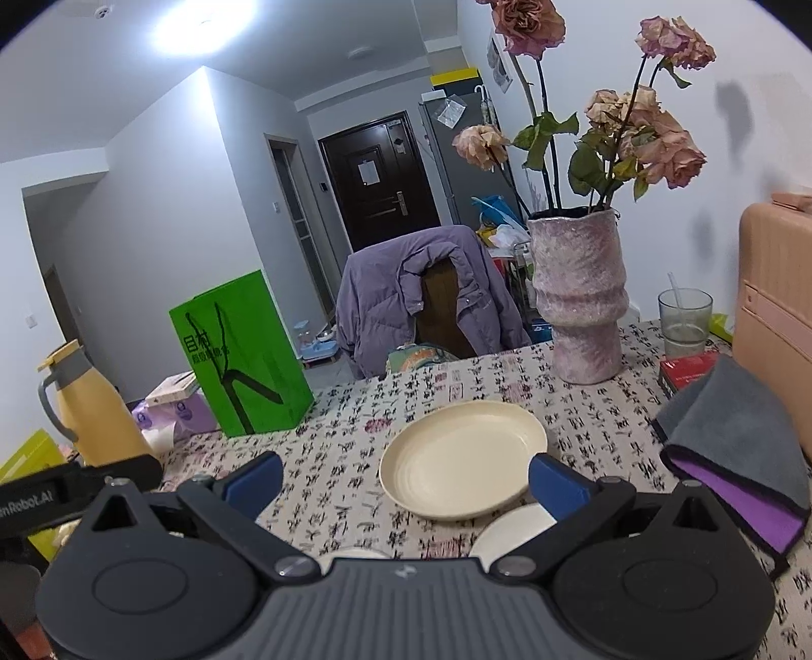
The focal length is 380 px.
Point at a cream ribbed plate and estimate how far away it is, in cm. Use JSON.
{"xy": [461, 461], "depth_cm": 46.1}
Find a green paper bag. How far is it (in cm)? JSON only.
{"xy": [229, 328], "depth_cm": 59.0}
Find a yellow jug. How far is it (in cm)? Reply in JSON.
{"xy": [94, 418], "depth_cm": 50.5}
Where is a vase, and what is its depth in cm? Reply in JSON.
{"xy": [579, 275], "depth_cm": 44.1}
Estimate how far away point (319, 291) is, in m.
3.848
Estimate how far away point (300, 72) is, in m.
2.992
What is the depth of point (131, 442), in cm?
57.1
